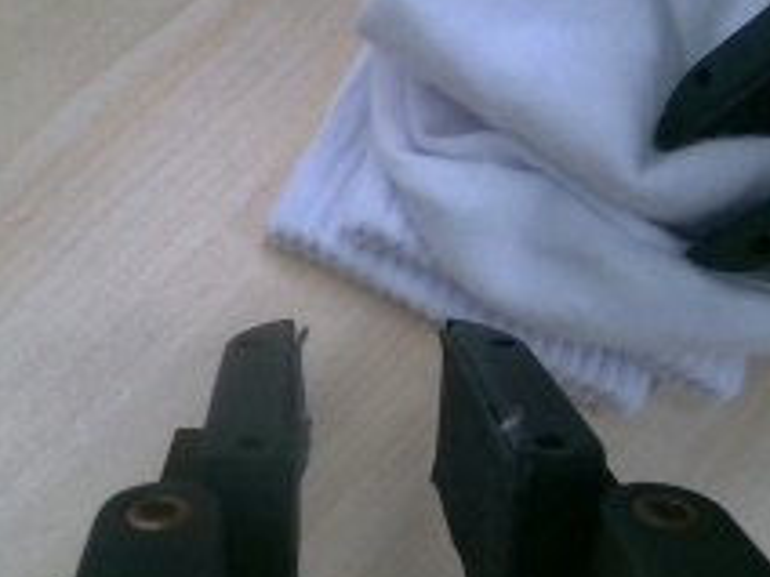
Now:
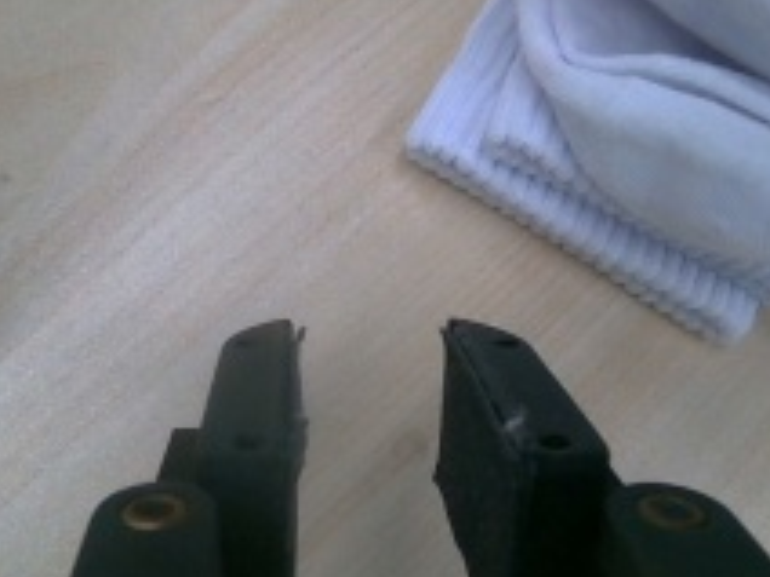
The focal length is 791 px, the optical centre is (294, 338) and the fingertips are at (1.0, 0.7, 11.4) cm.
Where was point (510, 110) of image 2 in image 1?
[365, 197]
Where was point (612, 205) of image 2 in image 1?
[476, 288]
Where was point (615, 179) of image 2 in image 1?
[473, 266]
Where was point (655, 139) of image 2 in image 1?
[508, 229]
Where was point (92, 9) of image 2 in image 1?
out of view
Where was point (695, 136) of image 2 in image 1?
[546, 225]
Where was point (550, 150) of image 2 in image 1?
[408, 237]
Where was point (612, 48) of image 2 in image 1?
[462, 130]
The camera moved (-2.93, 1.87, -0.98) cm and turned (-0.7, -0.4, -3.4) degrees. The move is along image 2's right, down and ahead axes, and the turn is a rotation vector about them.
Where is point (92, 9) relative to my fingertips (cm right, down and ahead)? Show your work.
Match in image 1: out of view, so can't triangulate
Depth ≈ 14.4 cm
Right of the camera = (x - centre x) × depth / focal length = (92 - 294) × 14.4 / 791 = -3.7 cm
Down from the camera = (y - centre y) × depth / focal length = (9 - 338) × 14.4 / 791 = -6.0 cm
From the fingertips = (right, down, depth) - fingertips = (-3.7, -6.0, 14.4) - (1.0, 0.7, 11.4) = (-4.7, -6.7, 3.0) cm
Would closing now pinch that exact spot? no
